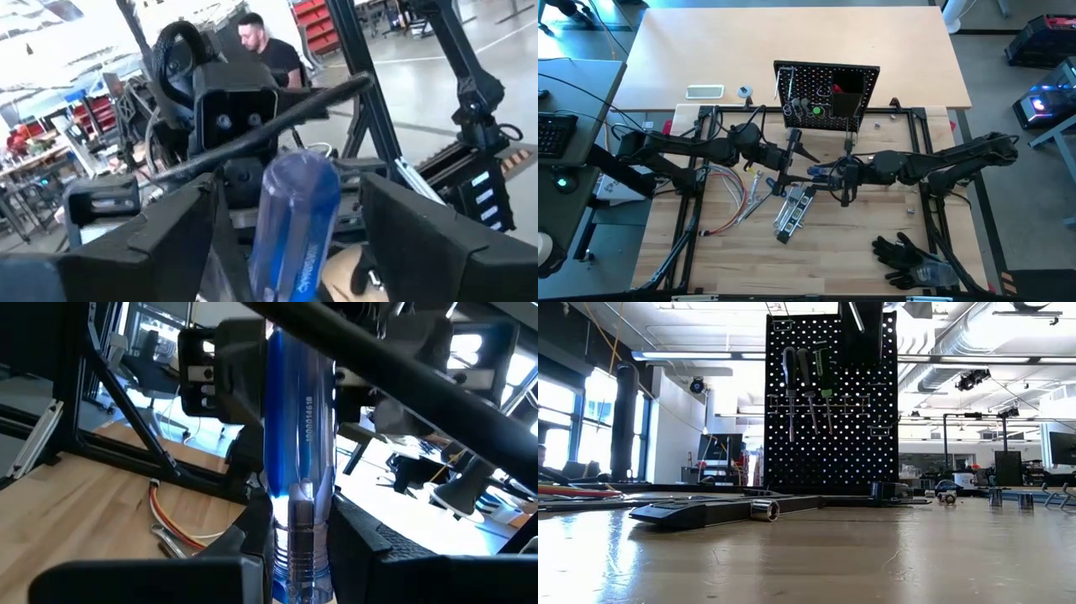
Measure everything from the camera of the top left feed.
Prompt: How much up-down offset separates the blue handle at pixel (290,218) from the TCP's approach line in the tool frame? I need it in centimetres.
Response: Down 0.5 centimeters

